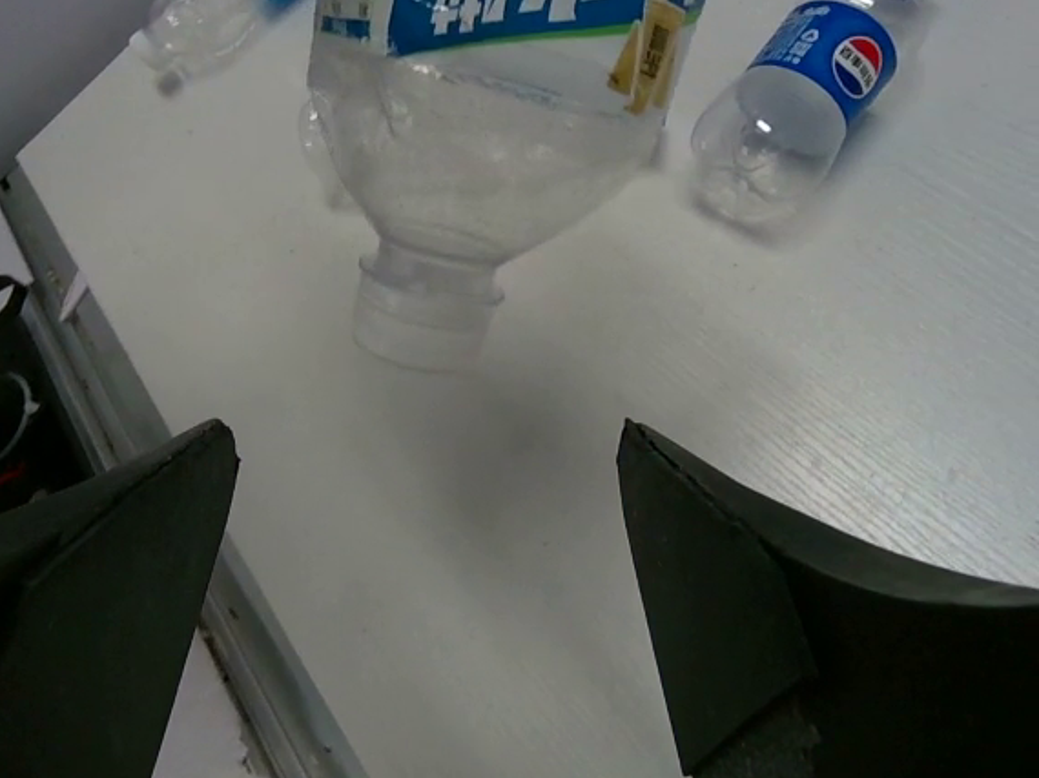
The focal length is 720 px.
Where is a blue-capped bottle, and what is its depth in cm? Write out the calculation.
Pixel: (770, 139)
Opposite edges: (779, 28), (870, 103)
Apparent size = √((870 - 779)² + (103 - 28)²) = 118 px
True size ≈ 5.5 cm
Depth = focal length · true size / apparent size = 720 · 5.5 / 118 = 33.6 cm
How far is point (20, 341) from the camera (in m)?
0.53
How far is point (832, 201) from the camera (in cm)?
34.6
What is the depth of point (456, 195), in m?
0.14
